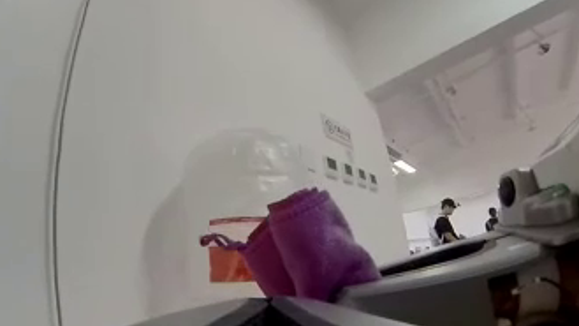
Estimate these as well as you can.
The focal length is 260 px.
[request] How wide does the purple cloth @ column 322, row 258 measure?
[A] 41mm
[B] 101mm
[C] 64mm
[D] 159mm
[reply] A
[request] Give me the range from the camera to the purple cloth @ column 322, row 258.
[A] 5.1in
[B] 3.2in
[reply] A
